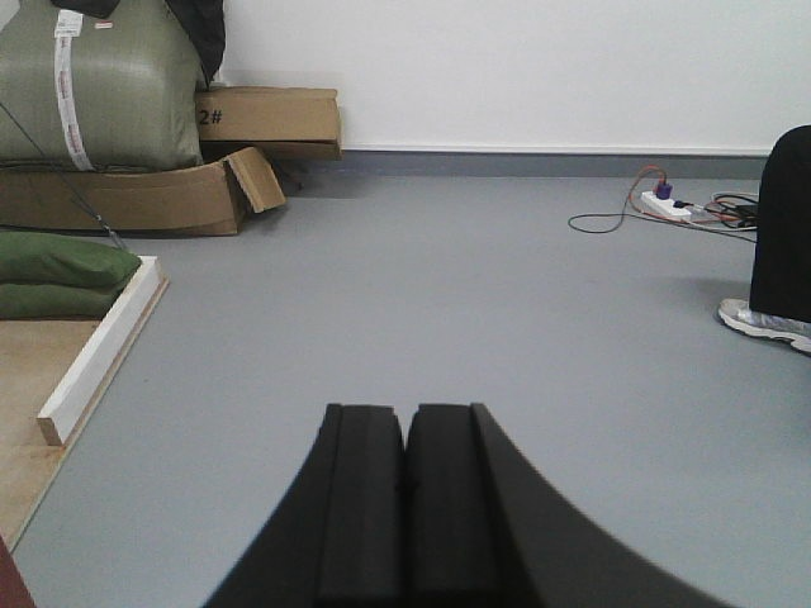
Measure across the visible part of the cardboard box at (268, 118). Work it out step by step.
Physical size ≈ 25.5 cm
Edges: (268, 88), (268, 156)
Size in pixels = 156 - 88 = 68 px
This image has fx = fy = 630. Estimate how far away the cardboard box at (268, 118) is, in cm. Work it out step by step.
Depth = focal length × physical size / size in pixels = 630 × 25.5 / 68 = 236.2 cm
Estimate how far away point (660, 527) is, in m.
1.176
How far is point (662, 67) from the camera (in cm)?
238.7
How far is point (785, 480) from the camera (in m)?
1.276
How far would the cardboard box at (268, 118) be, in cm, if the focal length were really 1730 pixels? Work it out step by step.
Depth = focal length × physical size / size in pixels = 1730 × 25.5 / 68 = 648.8 cm
